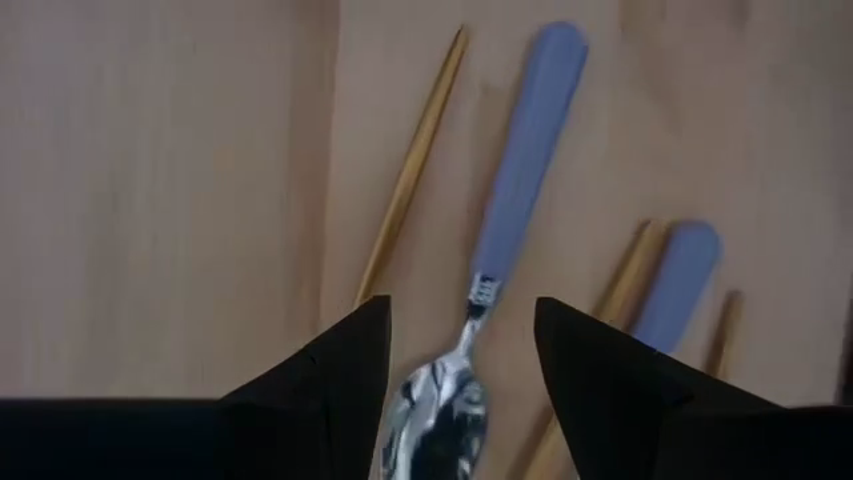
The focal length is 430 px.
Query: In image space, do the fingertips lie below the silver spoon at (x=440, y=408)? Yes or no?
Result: No.
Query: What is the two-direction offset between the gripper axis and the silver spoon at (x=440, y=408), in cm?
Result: 0.7 cm left, 4.4 cm down.
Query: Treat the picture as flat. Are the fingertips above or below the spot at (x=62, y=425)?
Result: Above.
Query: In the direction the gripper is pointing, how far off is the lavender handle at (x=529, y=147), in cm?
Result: 4.3 cm.
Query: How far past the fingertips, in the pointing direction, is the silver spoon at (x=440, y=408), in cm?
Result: 1.8 cm.
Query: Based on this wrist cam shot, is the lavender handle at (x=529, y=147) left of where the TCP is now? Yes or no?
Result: No.
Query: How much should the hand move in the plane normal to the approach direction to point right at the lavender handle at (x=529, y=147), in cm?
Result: 2.2 cm right, 3.8 cm up.
